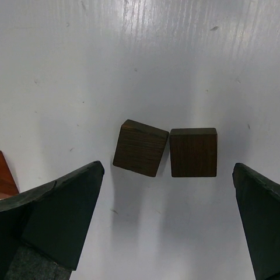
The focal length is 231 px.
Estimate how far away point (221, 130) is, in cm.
15.1
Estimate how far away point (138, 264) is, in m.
0.200
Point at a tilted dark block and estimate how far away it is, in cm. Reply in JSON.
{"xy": [140, 148], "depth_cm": 14.7}
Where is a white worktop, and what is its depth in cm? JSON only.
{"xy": [246, 58], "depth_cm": 13.5}
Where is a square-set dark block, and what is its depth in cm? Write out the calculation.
Pixel: (194, 153)
Edges: (193, 128), (193, 177)
Apparent span = 177 − 128 = 49 px
Actual span ≈ 3.1 cm
Depth = focal length × actual span ÷ apparent span = 231 × 3.1 ÷ 49 = 14.6 cm
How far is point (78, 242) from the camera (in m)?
0.116
